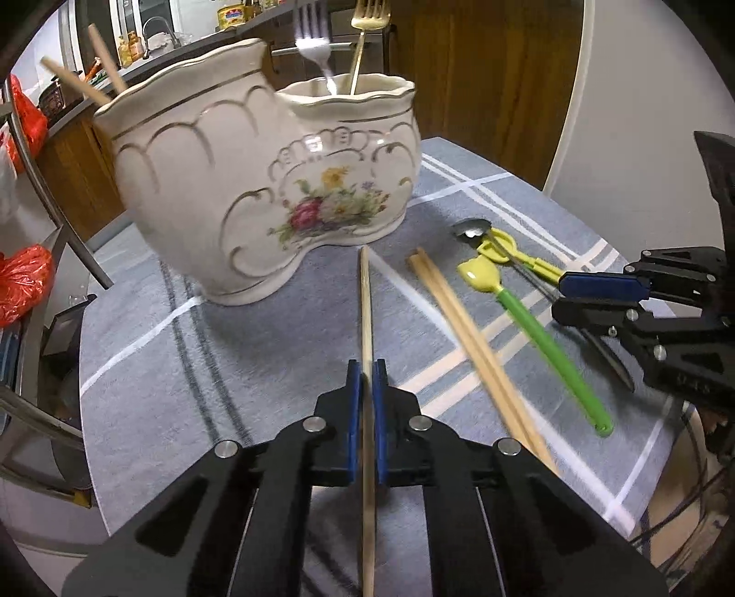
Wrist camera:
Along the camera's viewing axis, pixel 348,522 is 9.1 cm out.
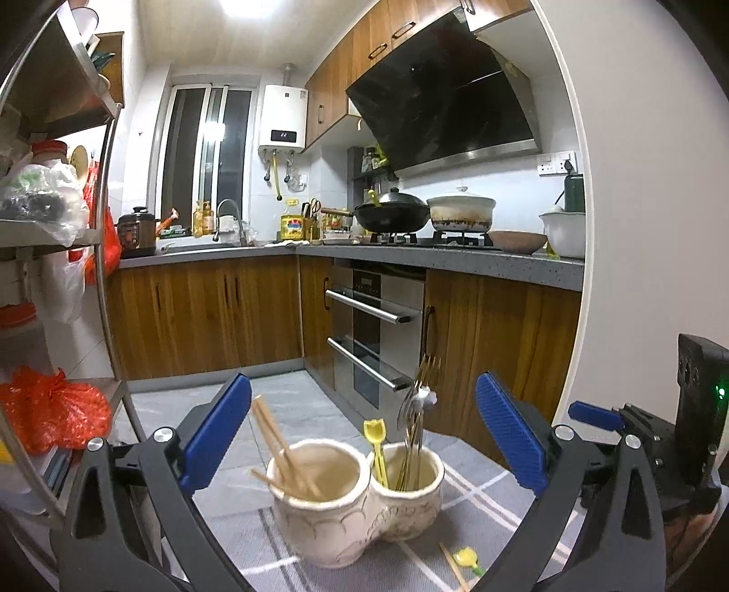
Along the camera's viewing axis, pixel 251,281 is 148.1 cm out.
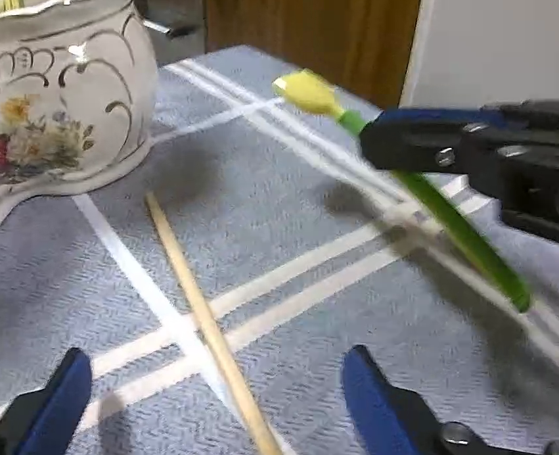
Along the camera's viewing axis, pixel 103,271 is 15.2 cm out.
